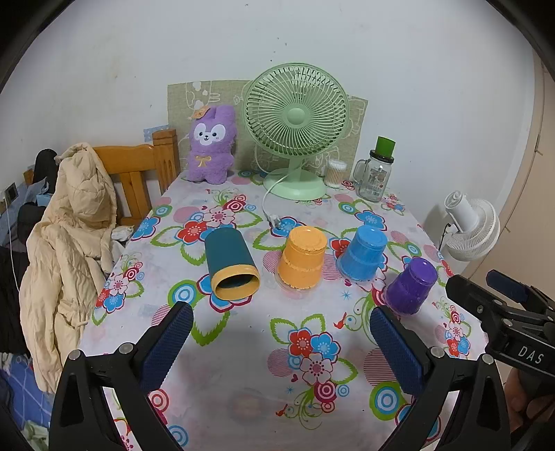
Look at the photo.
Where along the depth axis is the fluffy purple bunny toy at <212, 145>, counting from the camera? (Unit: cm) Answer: The fluffy purple bunny toy at <212, 145> sits about 50 cm away.
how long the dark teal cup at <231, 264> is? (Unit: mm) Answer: I'd say 114 mm.
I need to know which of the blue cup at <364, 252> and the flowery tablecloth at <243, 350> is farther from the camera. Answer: The blue cup.
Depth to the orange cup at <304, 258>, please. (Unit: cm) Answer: Looks like 28 cm.
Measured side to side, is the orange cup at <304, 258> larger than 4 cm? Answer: yes
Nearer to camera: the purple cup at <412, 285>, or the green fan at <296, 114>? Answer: The purple cup is closer to the camera.
